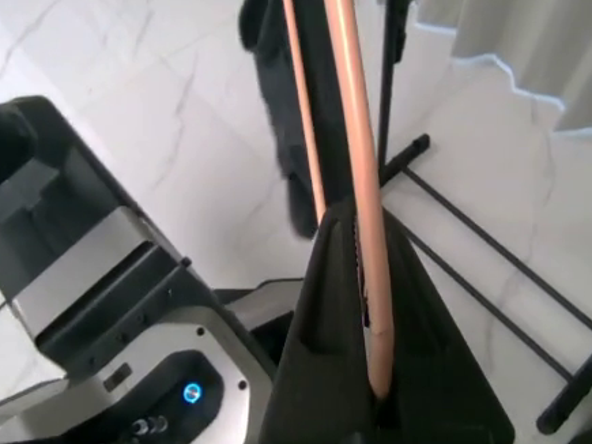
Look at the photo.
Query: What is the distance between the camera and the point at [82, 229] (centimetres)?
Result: 44.8 centimetres.
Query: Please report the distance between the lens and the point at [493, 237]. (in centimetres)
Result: 116.9 centimetres.
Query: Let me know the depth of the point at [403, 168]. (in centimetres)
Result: 128.8 centimetres.
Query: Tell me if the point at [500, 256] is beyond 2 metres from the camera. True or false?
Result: False.
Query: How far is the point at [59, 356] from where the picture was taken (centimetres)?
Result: 41.5 centimetres.
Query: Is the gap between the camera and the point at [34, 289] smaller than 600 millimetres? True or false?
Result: True.
